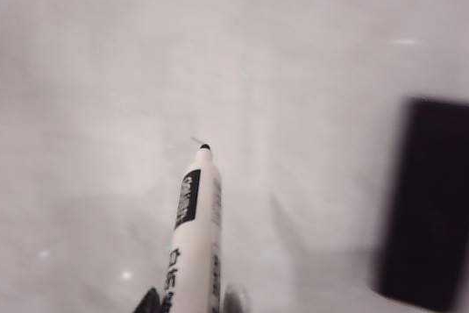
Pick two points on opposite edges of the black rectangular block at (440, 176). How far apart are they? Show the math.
Physical size ≈ 12.6 cm
Edge pixels: (413, 305), (456, 102)
Apparent size = sqrt((456 - 413)^2 + (305 - 102)^2) = 208 px
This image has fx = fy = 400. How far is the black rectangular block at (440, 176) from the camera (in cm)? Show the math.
Distance from the camera = focal length * physical size / apparent size = 400 * 12.6 / 208 = 24.2 cm
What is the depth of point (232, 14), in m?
0.279
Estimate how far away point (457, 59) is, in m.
0.232
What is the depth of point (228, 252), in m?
0.322
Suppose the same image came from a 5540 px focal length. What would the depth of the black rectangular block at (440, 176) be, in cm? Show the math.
Distance from the camera = focal length * physical size / apparent size = 5540 * 12.6 / 208 = 335.6 cm
